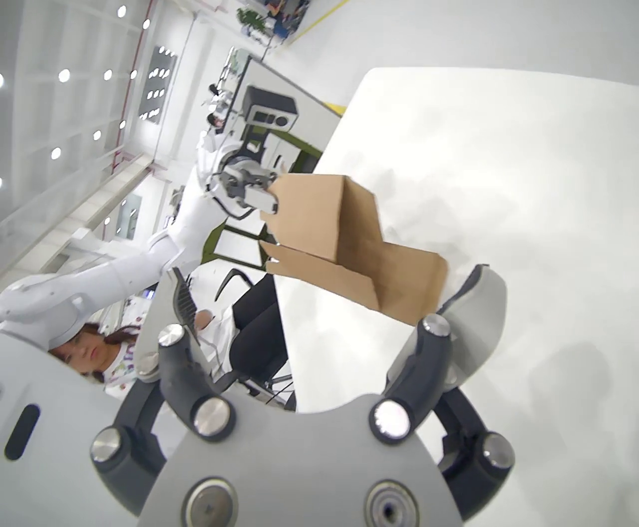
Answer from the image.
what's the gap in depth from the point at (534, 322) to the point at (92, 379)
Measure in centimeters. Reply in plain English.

Approximately 61.0 centimeters.

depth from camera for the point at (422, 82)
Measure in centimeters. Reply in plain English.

Depth: 39.2 centimeters.

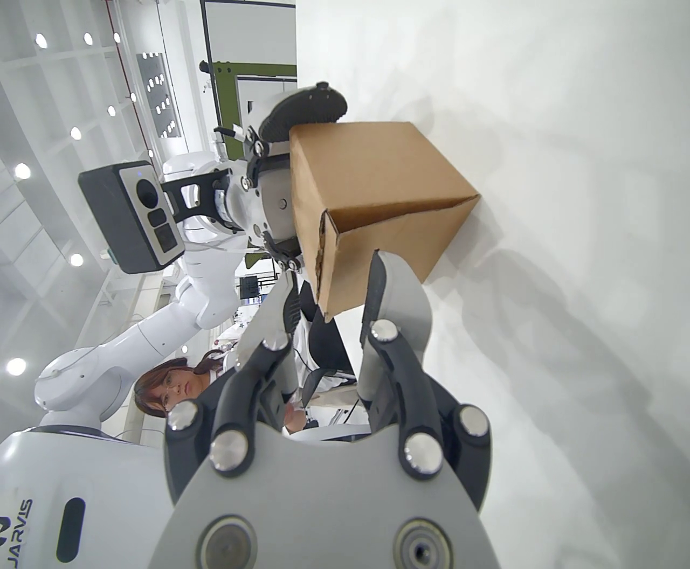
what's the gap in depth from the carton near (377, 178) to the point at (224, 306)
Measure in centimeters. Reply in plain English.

Approximately 39.1 centimeters.

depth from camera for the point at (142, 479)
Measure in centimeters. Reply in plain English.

Depth: 33.7 centimeters.

